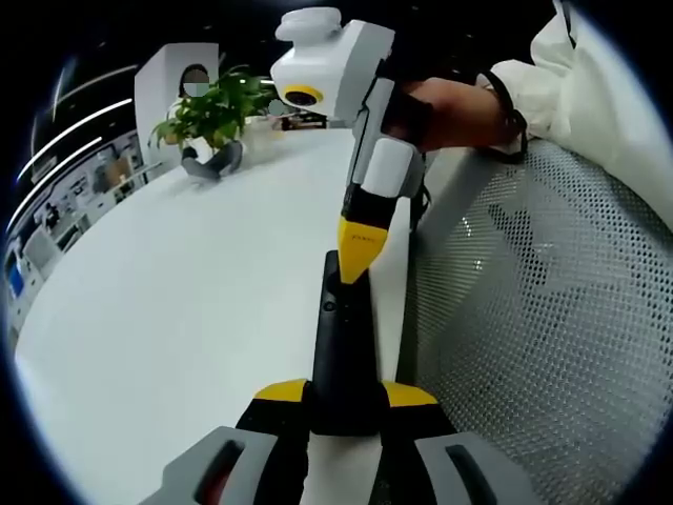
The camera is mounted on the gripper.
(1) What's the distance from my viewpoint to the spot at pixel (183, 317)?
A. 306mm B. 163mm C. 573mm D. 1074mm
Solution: B
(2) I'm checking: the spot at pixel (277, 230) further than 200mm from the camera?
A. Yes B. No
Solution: A
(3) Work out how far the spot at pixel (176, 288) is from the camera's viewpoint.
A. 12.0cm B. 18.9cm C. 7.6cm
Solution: B
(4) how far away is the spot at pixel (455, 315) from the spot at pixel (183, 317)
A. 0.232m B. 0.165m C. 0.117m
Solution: A
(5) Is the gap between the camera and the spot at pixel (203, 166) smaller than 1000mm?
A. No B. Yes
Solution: B
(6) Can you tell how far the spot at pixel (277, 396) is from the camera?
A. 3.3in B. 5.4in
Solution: A
